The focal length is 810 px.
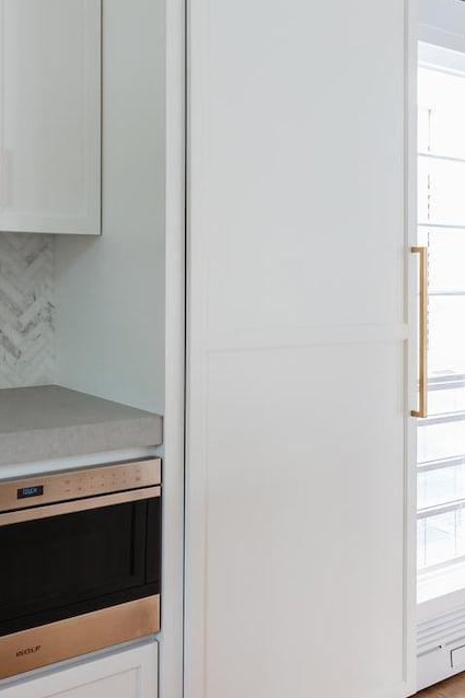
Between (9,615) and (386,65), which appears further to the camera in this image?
(386,65)

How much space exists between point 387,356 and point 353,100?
0.68 m

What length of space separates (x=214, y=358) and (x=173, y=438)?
201 mm

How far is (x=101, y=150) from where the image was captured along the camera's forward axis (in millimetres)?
2005

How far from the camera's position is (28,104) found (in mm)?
1885

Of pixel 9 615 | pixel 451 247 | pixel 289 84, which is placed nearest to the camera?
pixel 9 615

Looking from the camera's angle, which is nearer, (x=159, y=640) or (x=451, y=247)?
(x=159, y=640)

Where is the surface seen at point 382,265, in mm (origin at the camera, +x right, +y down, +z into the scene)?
(402, -225, 2170)

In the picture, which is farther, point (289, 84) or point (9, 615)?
point (289, 84)

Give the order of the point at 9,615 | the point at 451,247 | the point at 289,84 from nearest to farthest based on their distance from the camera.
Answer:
the point at 9,615, the point at 289,84, the point at 451,247

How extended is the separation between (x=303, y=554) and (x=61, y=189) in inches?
42.4

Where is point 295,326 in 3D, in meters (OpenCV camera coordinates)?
(0.15, -0.06, 1.97)

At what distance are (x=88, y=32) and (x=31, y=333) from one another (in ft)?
2.67

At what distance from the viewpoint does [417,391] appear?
2.29 metres

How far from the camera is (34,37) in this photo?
1.88 meters

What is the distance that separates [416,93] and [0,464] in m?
1.48

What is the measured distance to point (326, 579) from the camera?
6.86 ft

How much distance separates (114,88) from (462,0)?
122 cm

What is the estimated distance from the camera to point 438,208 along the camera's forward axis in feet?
8.90

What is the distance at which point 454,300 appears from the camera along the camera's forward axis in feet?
9.10

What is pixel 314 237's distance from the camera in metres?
2.00

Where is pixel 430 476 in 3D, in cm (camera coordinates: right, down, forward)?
(66, 42, 272)

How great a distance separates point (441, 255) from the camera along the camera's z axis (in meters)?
2.73
